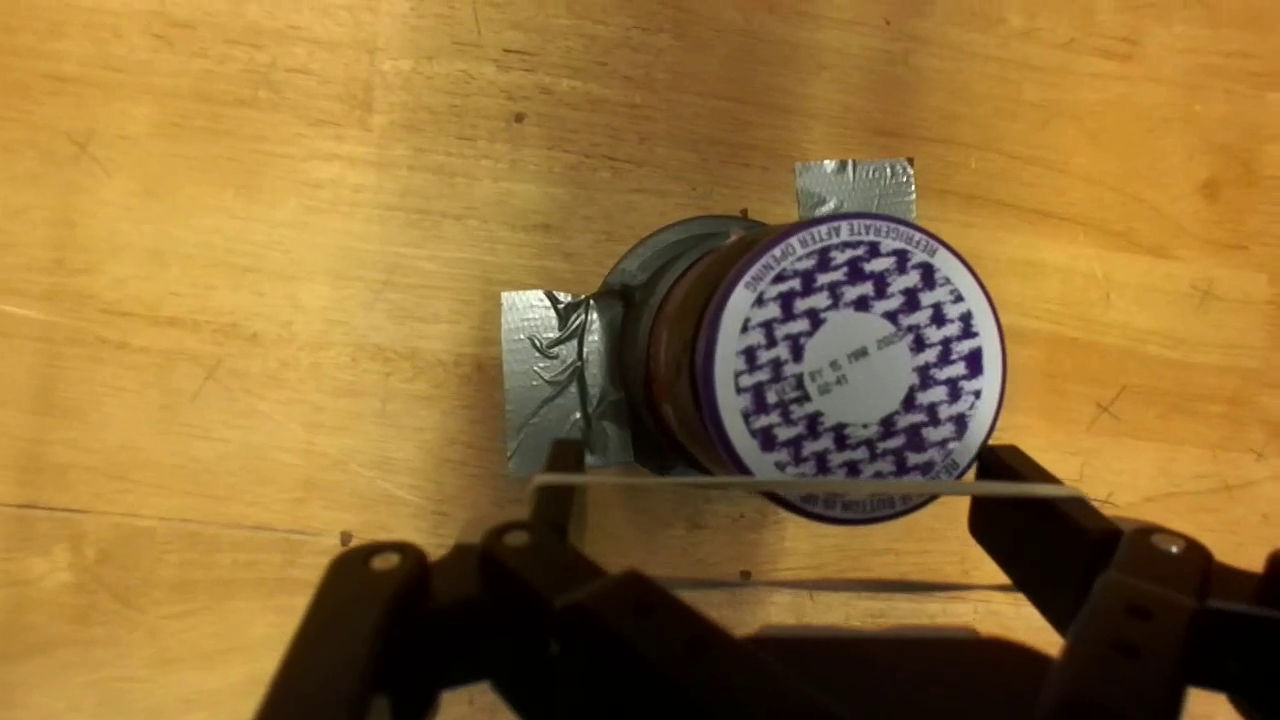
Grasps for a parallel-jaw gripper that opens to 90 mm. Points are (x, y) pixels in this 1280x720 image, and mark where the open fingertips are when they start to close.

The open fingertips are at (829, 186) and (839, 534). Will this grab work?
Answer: Yes

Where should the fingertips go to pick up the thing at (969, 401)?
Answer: [[788, 537], [827, 185]]

